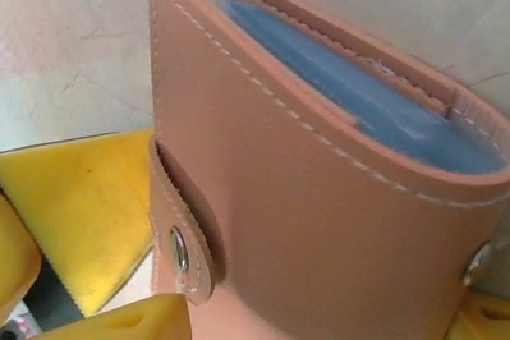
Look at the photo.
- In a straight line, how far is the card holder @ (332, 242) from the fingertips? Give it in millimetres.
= 29
